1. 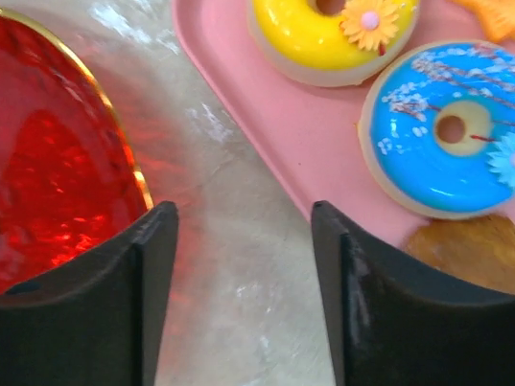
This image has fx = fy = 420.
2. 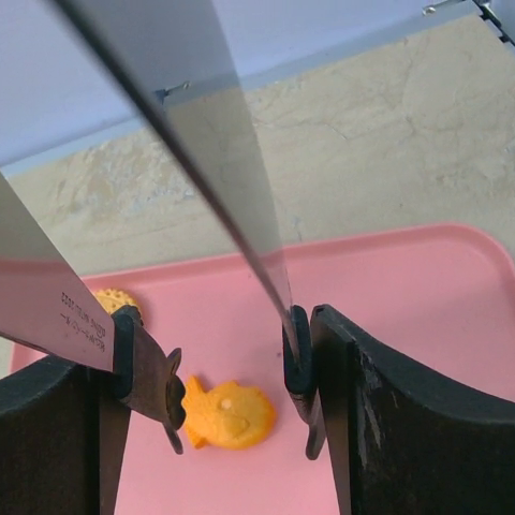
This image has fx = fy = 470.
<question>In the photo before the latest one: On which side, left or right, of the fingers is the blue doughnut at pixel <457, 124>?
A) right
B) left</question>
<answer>A) right</answer>
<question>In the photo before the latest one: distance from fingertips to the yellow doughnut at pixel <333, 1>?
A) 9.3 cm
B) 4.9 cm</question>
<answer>A) 9.3 cm</answer>
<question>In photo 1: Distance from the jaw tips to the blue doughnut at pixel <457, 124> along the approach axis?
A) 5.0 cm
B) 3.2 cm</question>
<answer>B) 3.2 cm</answer>
